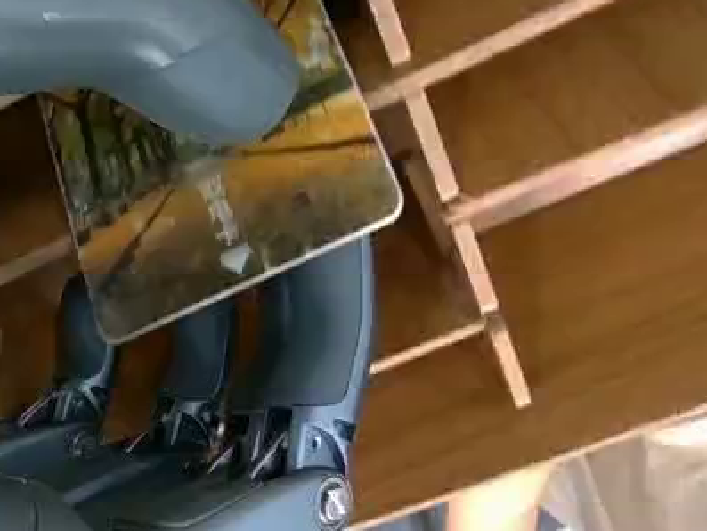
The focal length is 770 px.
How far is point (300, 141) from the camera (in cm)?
12.3
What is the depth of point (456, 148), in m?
0.144
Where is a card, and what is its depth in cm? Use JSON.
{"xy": [227, 191], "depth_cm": 12.6}
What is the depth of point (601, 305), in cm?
17.5
